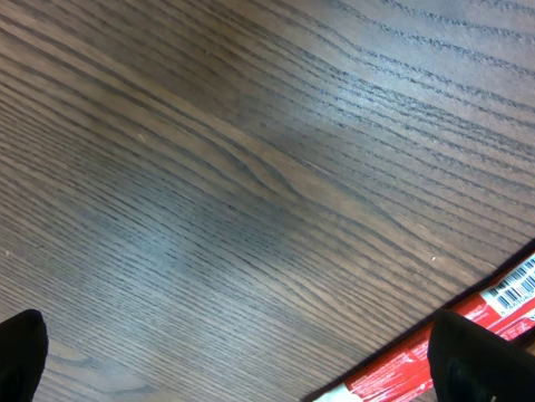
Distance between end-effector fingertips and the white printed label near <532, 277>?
Approximately 6.1 in.
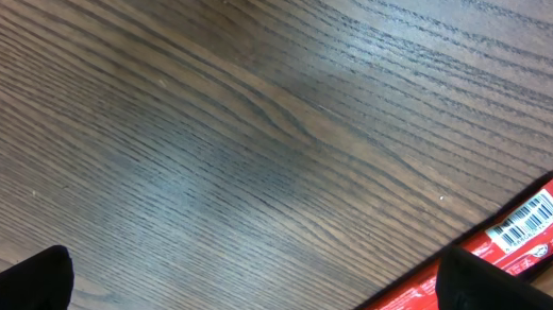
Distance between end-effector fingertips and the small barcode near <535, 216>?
Approximately 6.1 in.
